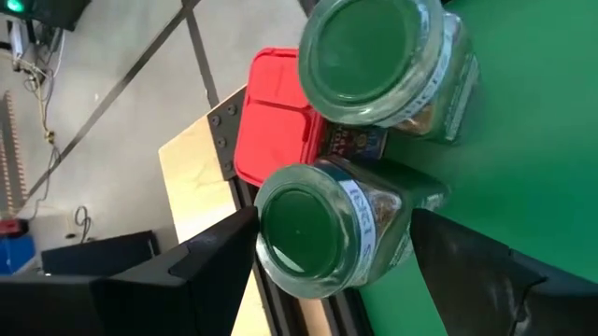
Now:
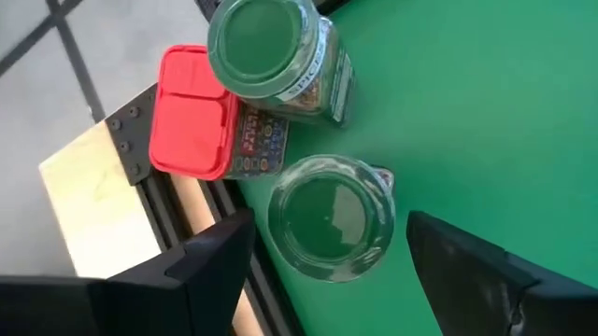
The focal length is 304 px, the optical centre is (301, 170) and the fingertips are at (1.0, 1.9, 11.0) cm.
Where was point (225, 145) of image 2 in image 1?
[306, 160]
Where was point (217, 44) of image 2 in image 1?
[308, 56]
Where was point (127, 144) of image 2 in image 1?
[224, 140]
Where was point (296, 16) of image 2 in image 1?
[413, 17]
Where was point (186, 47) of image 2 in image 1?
[275, 50]
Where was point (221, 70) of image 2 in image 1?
[310, 86]
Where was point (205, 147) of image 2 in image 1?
[283, 162]
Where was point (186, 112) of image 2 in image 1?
[269, 122]
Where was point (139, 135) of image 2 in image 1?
[234, 134]
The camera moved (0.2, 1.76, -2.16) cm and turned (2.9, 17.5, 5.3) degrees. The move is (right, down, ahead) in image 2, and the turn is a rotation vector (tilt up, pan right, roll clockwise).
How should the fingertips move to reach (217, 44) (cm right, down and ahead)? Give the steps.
Match in image 1: (308, 56)
Lens distortion: small
With the camera's turn undone = (308, 56) rotated by (-2.9, -17.5, -5.3) degrees = (203, 73)
Disparity in y = 73 - 44 = 29 px
Pixels from centre = 73 - 170 = -97 px
Depth = (focal length * move down - pixels from centre * move ahead) / disparity = (304 * 1.76 - (-97) * (-2.16)) / 29 = (535.04 - 209.52) / 29 = 325.52 / 29 = 11.2 cm
Right of the camera = (x - centre x) * depth / focal length = (217 - 301) * 11.2 / 304 = -3.1 cm
Down from the camera = (y - centre y) * depth / focal length = (44 - 170) * 11.2 / 304 = -4.6 cm
Offset = (right, down, depth) - fingertips = (-3.1, -4.6, 11.2) - (1.0, 1.9, 11.0) = (-4.1, -6.5, 0.2) cm
Between the fingers? no
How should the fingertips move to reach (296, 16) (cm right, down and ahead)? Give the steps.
Match in image 1: (413, 17)
Lens distortion: small
With the camera's turn undone = (413, 17) rotated by (-2.9, -17.5, -5.3) degrees = (302, 39)
Disparity in y = 39 - 16 = 23 px
Pixels from centre = 39 - 170 = -131 px
Depth = (focal length * move down - pixels from centre * move ahead) / disparity = (304 * 1.76 - (-131) * (-2.16)) / 23 = (535.04 - 282.96) / 23 = 252.08 / 23 = 11.0 cm
Right of the camera = (x - centre x) * depth / focal length = (296 - 301) * 11.0 / 304 = -0.2 cm
Down from the camera = (y - centre y) * depth / focal length = (16 - 170) * 11.0 / 304 = -5.6 cm
Offset = (right, down, depth) - fingertips = (-0.2, -5.6, 11.0) - (1.0, 1.9, 11.0) = (-1.2, -7.5, 0.0) cm
Between the fingers? no
